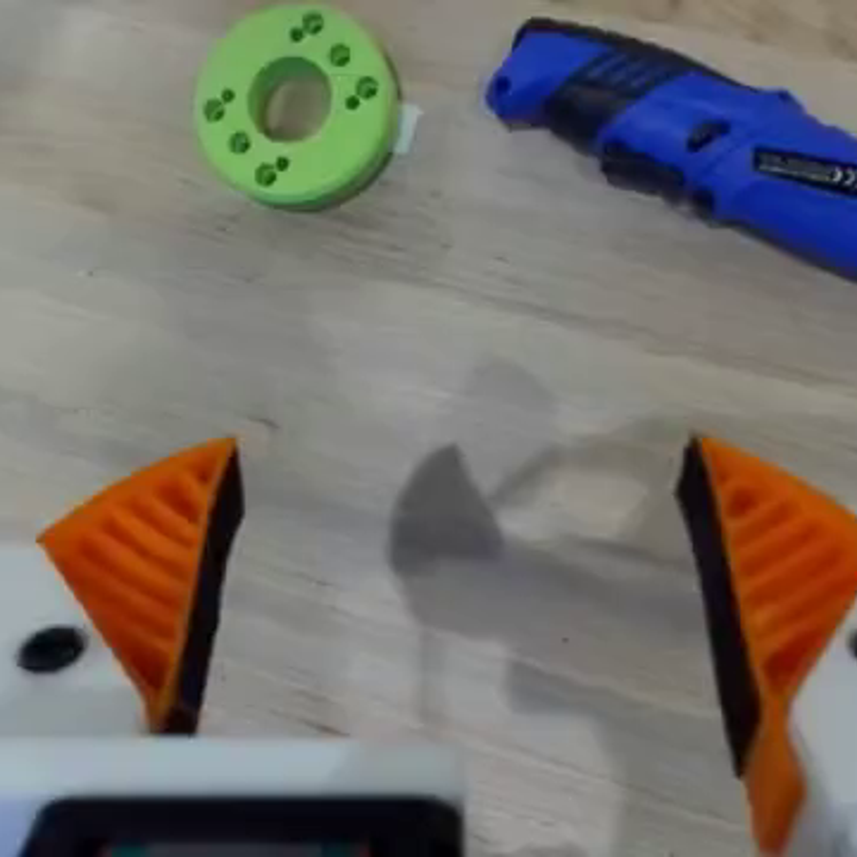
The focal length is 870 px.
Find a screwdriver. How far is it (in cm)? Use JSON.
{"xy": [746, 153], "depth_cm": 32.3}
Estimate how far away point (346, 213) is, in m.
0.39
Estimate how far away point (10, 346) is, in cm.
41.4
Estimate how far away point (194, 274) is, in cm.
40.3
